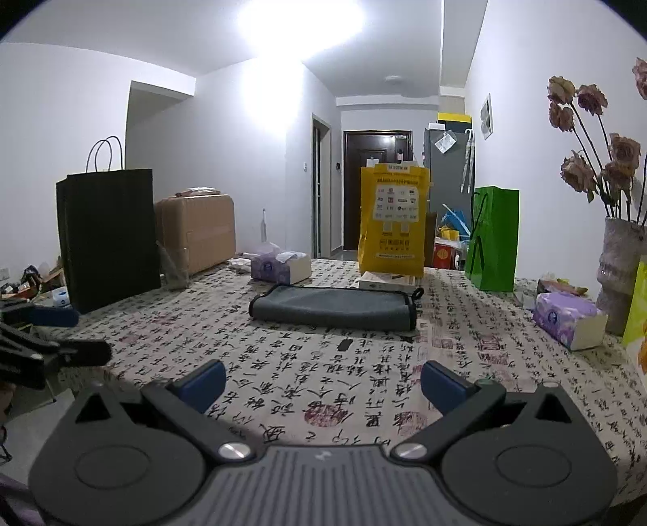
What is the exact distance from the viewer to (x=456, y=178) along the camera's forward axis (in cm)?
289.1

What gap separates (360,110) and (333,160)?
109.3 cm

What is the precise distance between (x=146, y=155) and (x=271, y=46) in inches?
92.14

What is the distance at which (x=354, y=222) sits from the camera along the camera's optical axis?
5119mm

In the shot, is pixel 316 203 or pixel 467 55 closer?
pixel 467 55

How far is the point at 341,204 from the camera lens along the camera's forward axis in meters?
5.090

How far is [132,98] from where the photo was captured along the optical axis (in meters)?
2.643

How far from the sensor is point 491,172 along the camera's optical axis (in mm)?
2074

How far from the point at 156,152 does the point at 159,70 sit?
50.17 inches

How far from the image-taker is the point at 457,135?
107.97 inches

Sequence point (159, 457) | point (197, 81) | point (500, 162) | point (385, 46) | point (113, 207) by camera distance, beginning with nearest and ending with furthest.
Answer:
point (159, 457)
point (113, 207)
point (500, 162)
point (385, 46)
point (197, 81)

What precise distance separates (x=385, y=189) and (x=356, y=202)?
4.474 metres

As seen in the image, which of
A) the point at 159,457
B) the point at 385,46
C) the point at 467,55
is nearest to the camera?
the point at 159,457

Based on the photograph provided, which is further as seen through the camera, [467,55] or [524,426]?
[467,55]

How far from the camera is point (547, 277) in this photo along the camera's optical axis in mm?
700

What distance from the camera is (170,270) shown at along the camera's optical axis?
717 mm

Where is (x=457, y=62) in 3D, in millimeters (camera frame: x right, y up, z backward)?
(1435, 2479, -2306)

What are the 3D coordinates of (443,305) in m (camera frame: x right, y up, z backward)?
(0.251, -0.030, -0.606)

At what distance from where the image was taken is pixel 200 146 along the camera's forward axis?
10.458ft

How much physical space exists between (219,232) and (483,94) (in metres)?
2.544

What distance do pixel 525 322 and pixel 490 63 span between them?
2252 millimetres

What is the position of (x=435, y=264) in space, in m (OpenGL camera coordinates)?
(0.817, 0.203, -2.129)

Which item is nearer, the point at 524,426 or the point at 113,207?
the point at 524,426
